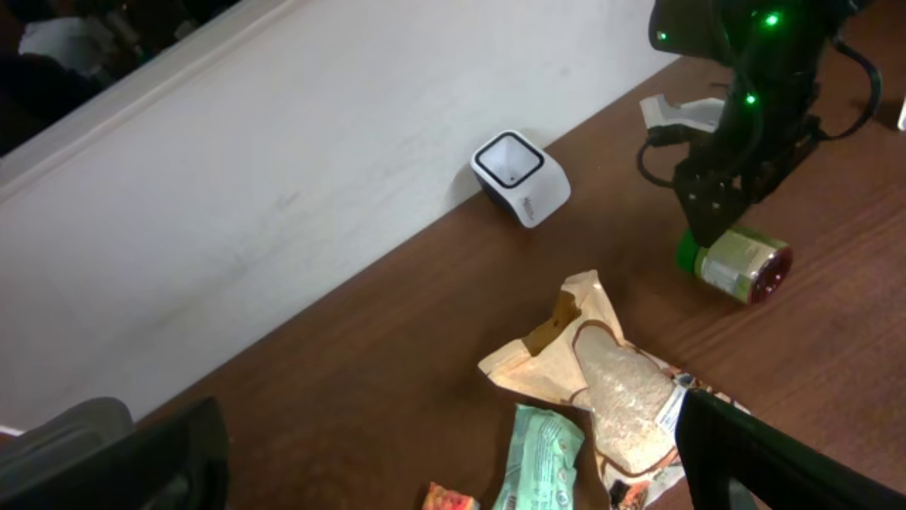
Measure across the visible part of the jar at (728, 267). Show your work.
Actual size ≈ 5.9 cm
Opposite edges: (718, 288), (747, 230)
Size in the image = √((747 - 718)² + (288 - 230)²) = 65 px
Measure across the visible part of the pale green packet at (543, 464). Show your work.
Actual size ≈ 6.3 cm
Opposite edges: (508, 457), (575, 471)
Size in the image = √((575 - 508)² + (471 - 457)²) = 68 px
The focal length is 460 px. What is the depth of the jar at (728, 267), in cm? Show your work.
Distance from the camera = focal length × actual size / size in the image = 460 × 5.9 / 65 = 41.8 cm
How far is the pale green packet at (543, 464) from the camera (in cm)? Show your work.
Distance from the camera = focal length × actual size / size in the image = 460 × 6.3 / 68 = 42.6 cm
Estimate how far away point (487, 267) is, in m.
0.643
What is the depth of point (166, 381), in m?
0.725
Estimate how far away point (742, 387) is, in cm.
41.6
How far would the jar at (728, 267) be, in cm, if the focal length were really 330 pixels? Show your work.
Distance from the camera = focal length × actual size / size in the image = 330 × 5.9 / 65 = 30.0 cm
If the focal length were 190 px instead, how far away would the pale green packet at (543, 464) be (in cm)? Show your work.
Distance from the camera = focal length × actual size / size in the image = 190 × 6.3 / 68 = 17.6 cm
